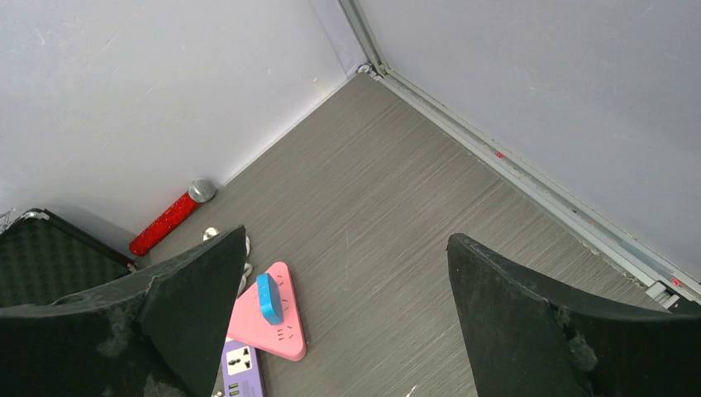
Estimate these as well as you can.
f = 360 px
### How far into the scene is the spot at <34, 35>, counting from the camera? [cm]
50.6 cm.

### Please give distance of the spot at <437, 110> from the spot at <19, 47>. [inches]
25.7 in.

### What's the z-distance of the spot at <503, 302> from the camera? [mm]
95 mm.

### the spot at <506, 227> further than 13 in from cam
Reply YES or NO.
YES.

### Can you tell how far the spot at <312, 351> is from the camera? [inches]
20.4 in.

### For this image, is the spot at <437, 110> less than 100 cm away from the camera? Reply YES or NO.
YES.

